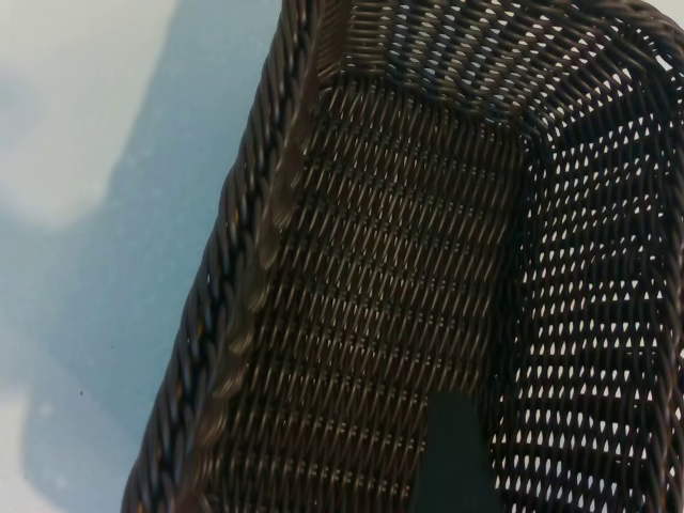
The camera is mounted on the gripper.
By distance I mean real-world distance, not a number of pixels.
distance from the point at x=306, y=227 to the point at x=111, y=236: 99 mm
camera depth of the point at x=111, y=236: 282 mm
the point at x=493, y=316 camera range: 315 mm
